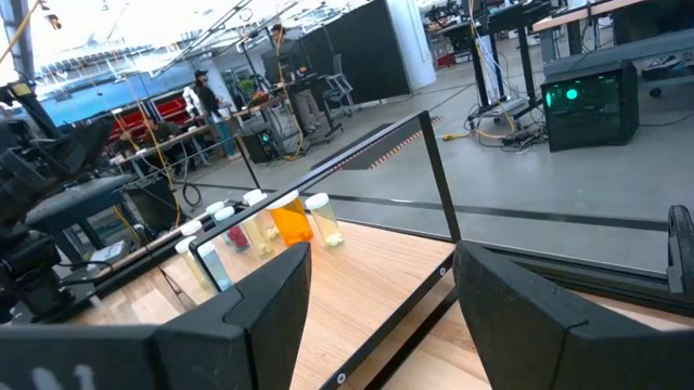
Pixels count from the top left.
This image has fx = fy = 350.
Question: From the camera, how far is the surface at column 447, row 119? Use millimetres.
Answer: Around 3598 millimetres.

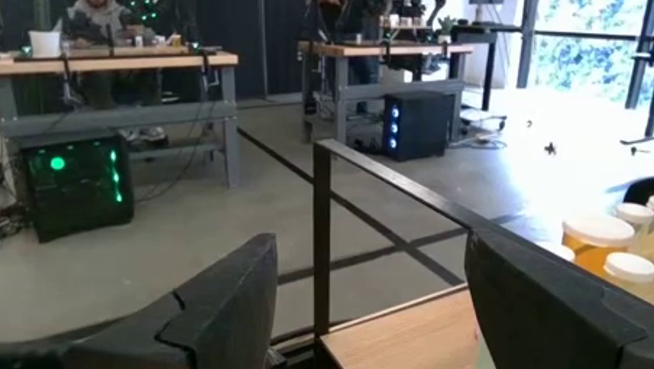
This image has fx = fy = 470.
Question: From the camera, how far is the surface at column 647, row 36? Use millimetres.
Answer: Around 3514 millimetres.

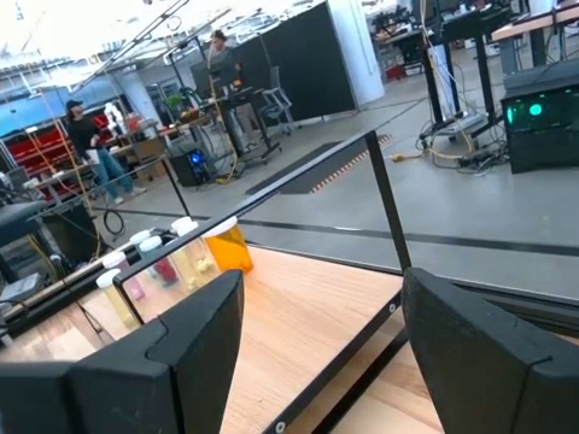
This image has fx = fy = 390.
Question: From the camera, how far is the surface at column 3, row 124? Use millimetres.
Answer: Around 4039 millimetres.

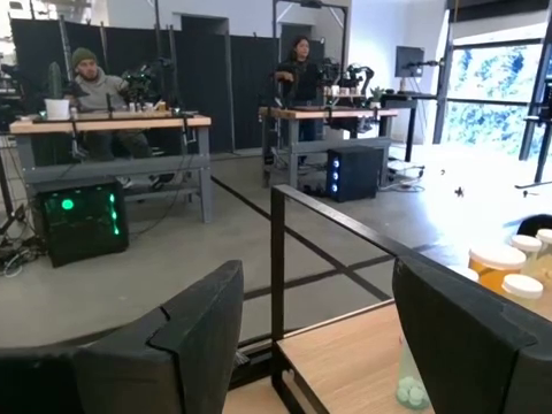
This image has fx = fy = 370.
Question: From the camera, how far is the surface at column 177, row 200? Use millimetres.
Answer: Around 3405 millimetres.

